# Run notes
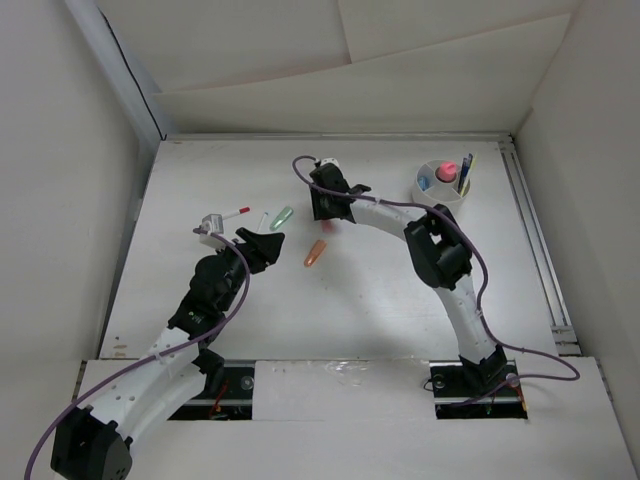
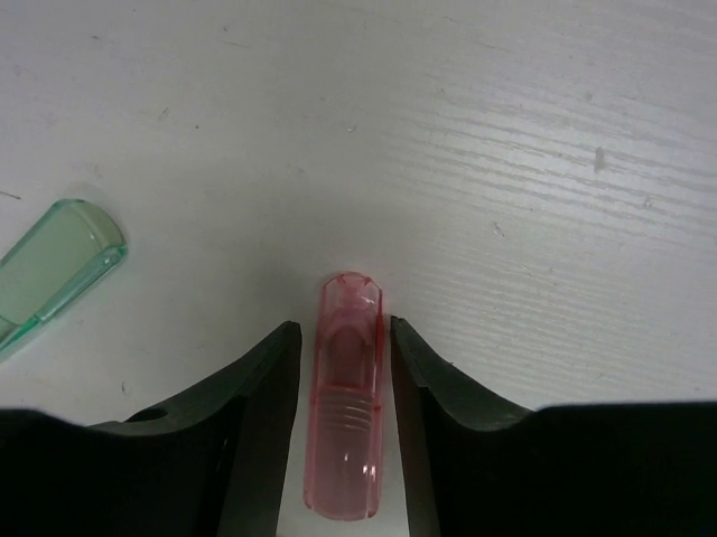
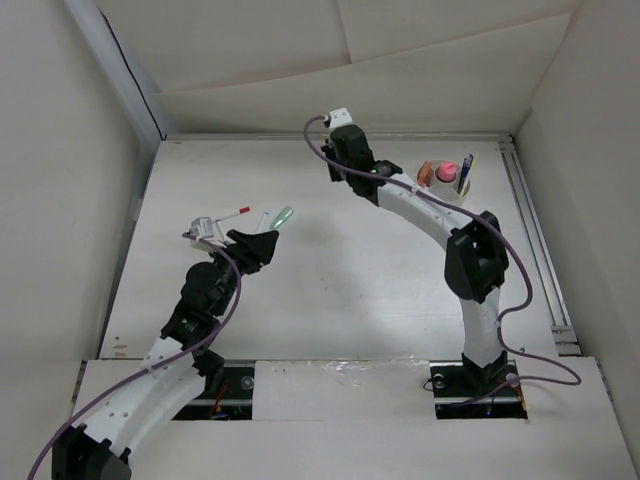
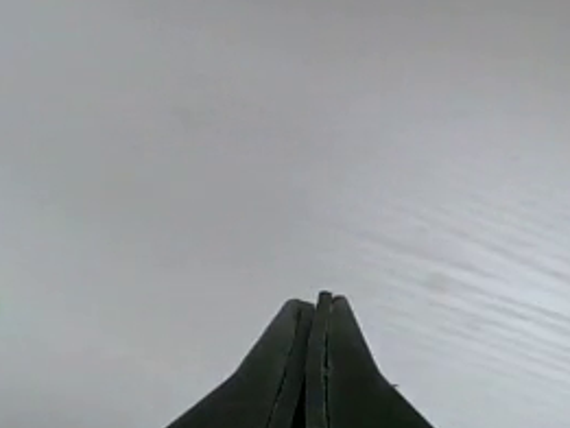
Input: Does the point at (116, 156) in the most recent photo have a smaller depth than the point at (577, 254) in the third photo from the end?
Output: no
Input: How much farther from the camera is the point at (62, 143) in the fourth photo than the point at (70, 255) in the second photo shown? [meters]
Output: 0.187
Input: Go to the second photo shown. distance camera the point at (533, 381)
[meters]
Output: 0.149
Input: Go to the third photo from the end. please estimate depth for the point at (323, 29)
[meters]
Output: 0.140
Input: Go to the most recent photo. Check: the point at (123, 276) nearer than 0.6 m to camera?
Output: yes
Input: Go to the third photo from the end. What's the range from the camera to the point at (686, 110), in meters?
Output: 0.133
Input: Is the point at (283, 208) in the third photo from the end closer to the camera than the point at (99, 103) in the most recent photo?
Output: yes
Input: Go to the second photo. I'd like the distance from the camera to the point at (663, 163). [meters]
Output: 0.136
